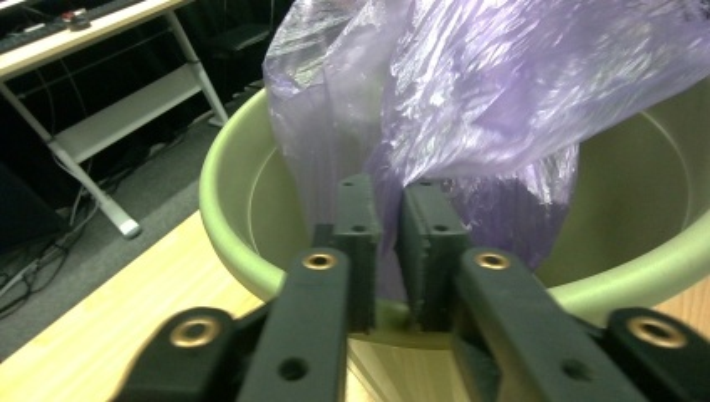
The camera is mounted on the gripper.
Question: Is point <154, 22> further back in the scene than point <679, 310>?
Answer: Yep

Question: How far is point <49, 116> from where the picture was taken? I need it in meters. Reply in plain English.
Answer: Depth: 1.57 meters.

Question: What's the distance between point <679, 310> and point <205, 81>? I need it in meters. Reply in plain English.
Answer: Somewhere around 2.09 meters.

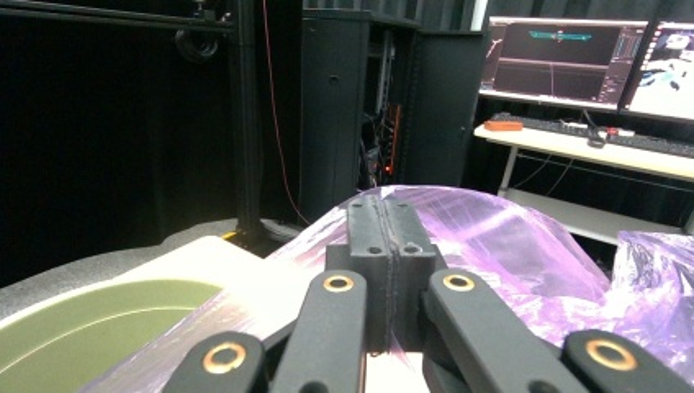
Question: Is point <243, 271> further back in the scene than point <187, 179>?
Answer: Nope

Question: How far is point <560, 180> from where the picture was taken? I need it in meters. Reply in plain English.
Answer: Depth: 1.79 meters.

Question: What's the distance between point <187, 179> and point <95, 254>? I need it in meters. Reply in plain English.
Answer: Somewhere around 0.45 meters.

